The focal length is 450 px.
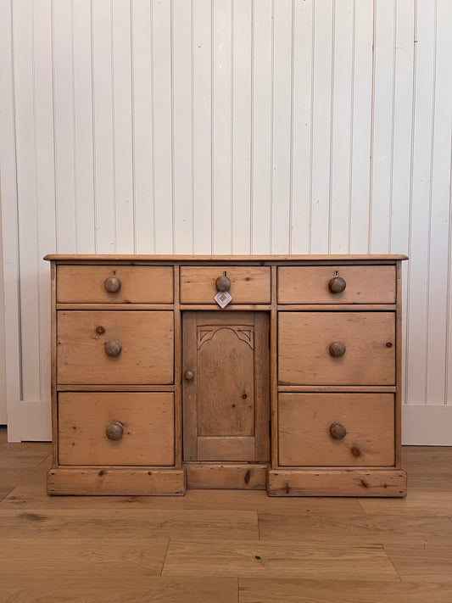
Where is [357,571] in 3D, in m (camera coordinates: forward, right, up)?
(1.17, 0.34, -0.69)

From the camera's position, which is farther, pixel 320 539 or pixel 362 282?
pixel 362 282

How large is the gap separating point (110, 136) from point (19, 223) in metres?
0.59

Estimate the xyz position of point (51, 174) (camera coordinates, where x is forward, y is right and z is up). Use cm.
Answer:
(211, -81, 59)

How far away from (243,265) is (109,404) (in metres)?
0.69

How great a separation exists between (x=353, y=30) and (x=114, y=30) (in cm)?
107

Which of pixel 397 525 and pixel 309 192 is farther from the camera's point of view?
pixel 309 192

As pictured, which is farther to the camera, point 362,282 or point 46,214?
point 46,214

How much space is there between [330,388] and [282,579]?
2.17ft

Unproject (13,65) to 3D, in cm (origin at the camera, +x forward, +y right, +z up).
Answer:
(208, -97, 108)

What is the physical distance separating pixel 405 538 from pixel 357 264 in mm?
877

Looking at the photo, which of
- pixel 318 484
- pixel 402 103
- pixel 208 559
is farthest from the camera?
pixel 402 103

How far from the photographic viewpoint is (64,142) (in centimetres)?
209

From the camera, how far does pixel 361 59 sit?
2.04 meters

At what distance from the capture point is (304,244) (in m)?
2.09

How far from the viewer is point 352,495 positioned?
5.24ft

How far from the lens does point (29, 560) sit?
1.21 meters

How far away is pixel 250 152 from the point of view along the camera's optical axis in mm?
2070

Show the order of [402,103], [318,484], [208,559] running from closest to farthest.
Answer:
[208,559] < [318,484] < [402,103]

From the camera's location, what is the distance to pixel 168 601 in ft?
3.45

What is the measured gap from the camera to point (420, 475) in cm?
178

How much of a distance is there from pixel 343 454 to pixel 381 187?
47.3 inches

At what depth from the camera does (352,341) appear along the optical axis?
5.31 ft
